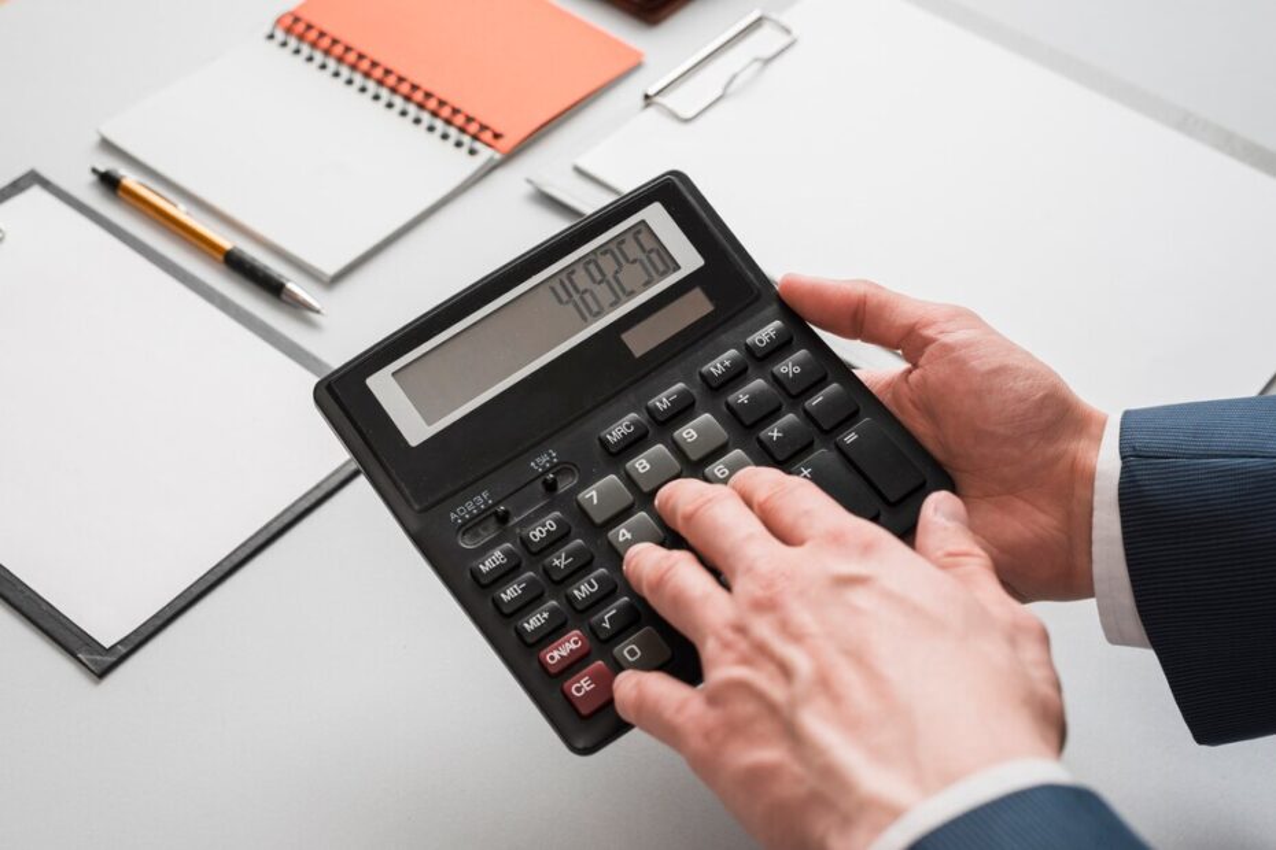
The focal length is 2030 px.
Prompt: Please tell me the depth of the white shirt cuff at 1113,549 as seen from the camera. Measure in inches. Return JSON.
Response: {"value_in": 31.0}

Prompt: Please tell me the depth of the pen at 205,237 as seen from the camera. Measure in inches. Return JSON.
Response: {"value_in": 36.0}

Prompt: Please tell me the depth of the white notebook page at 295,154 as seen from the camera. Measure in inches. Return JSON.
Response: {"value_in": 37.5}

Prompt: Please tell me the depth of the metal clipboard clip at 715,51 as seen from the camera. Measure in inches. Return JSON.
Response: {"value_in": 38.7}

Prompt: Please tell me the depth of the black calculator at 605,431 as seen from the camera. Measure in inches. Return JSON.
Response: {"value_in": 30.3}

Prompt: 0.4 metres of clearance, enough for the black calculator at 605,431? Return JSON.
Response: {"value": true}

